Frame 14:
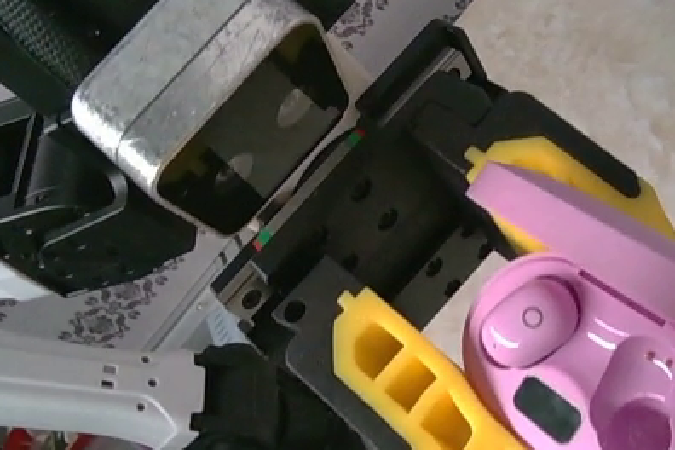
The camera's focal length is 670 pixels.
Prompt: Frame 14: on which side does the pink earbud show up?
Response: Right

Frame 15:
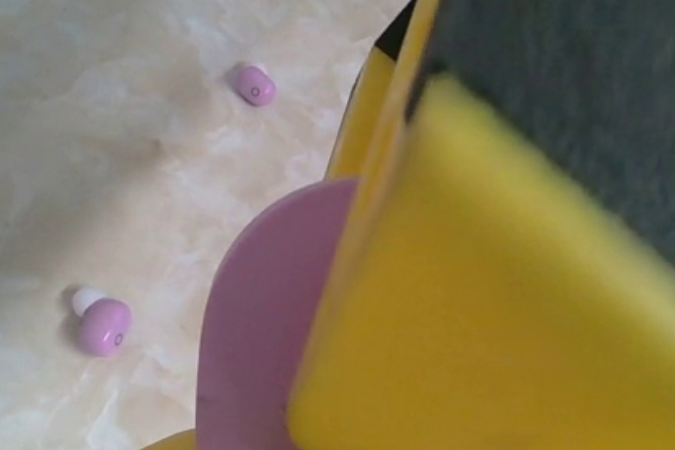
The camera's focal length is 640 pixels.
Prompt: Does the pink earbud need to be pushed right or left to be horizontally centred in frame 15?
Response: Right

